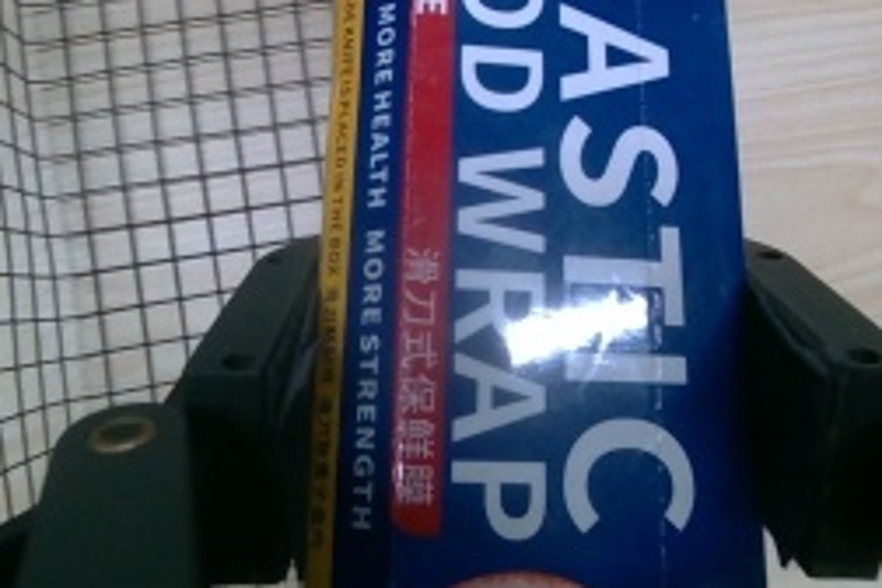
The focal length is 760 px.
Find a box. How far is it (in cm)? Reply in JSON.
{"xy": [533, 526], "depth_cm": 7.8}
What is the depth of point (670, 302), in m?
0.087
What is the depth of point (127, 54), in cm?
25.3
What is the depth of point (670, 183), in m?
0.090
